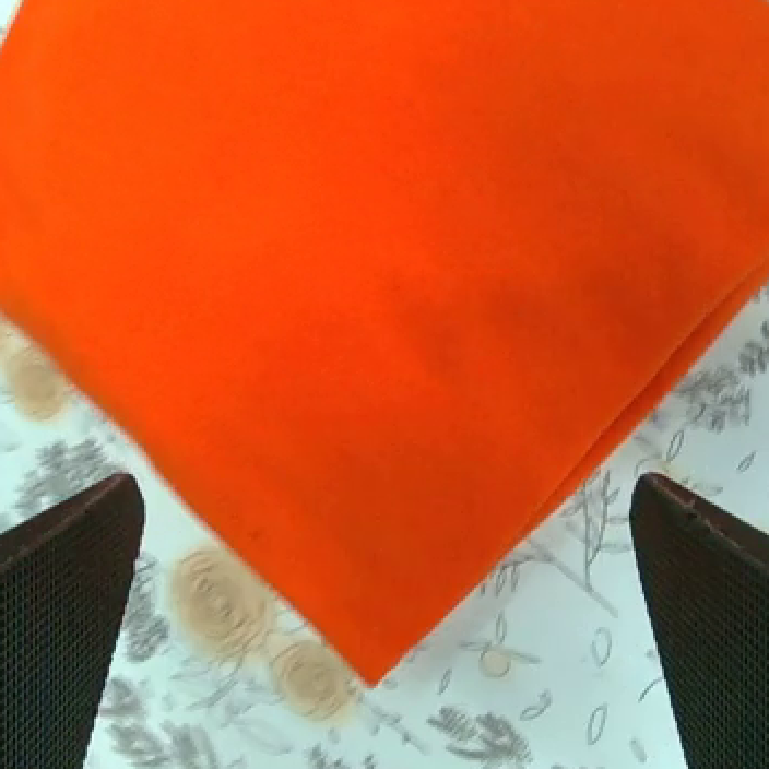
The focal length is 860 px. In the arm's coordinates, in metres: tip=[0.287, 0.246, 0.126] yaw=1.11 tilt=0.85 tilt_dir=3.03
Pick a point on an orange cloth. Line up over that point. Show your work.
Orange cloth: at (374, 167)
Spot straight below the gripper: (515, 424)
Offset right in the image ~ -0.039 m
Offset up in the image ~ 0.072 m
Image right, in the arm's axes = (cos(yaw), sin(yaw)) = (cos(1.11), sin(1.11)) = (0.445, 0.896)
Image up, in the arm's axes = (-sin(yaw), cos(yaw)) = (-0.896, 0.445)
Move = offset right * image right + offset up * image up = -0.039 * (0.445, 0.896) + 0.072 * (-0.896, 0.445) = (-0.082, -0.003) m
Target = tip + move = (0.287, 0.246) + (-0.082, -0.003) = (0.205, 0.243) m
Distance to move = sqrt((-0.082)**2 + (-0.003)**2) = 0.082 m
Lined up before moving (within 0.02 m)? 0.082 >= 0.02, so no
